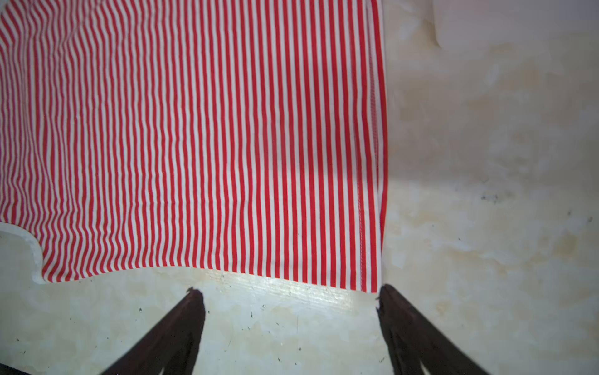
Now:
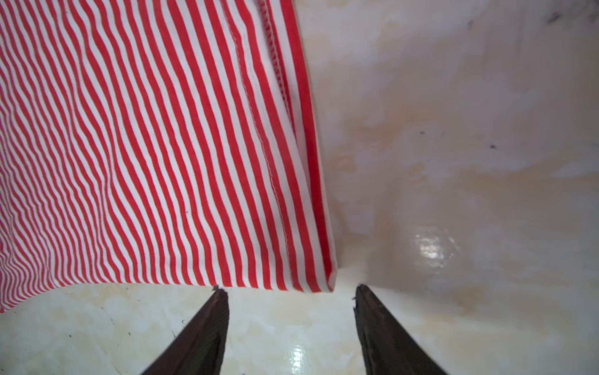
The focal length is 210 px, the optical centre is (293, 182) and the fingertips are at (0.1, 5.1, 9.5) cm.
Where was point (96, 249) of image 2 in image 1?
[213, 243]
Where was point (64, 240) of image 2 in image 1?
[181, 231]
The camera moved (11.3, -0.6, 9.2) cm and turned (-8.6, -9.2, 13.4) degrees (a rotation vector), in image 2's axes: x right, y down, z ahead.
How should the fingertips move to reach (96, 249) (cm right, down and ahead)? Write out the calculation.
Match in image 1: (213, 243)
Lens distortion: small
With the camera's turn undone = (213, 243) rotated by (8.6, 9.2, -13.4) degrees = (263, 220)
Parallax in x = 263 - 96 = 167 px
Pixels from centre = 263 - 293 = -30 px
Depth = (focal length · move right - pixels from centre · move ahead) / parallax = (210 · 11.3 - (-30) · 9.2) / 167 = (2373 - (-276)) / 167 = 2649 / 167 = 15.9 cm
Right of the camera ≈ -14.9 cm
Down from the camera ≈ 4.8 cm
Offset = (right, down, depth) - fingertips = (-14.9, 4.8, 15.9) - (0.1, 5.1, 9.5) = (-15.0, -0.3, 6.4) cm
Between the fingers? no
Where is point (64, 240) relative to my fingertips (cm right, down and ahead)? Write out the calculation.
Match in image 1: (181, 231)
Lens distortion: small
With the camera's turn undone = (181, 231) rotated by (8.6, 9.2, -13.4) degrees = (233, 215)
Parallax in x = 233 - 64 = 169 px
Pixels from centre = 233 - 293 = -60 px
Depth = (focal length · move right - pixels from centre · move ahead) / parallax = (210 · 11.3 - (-60) · 9.2) / 169 = (2373 - (-552)) / 169 = 2925 / 169 = 17.3 cm
Right of the camera ≈ -18.9 cm
Down from the camera ≈ 4.5 cm
Offset = (right, down, depth) - fingertips = (-18.9, 4.5, 17.3) - (0.1, 5.1, 9.5) = (-19.0, -0.6, 7.8) cm
Between the fingers? no
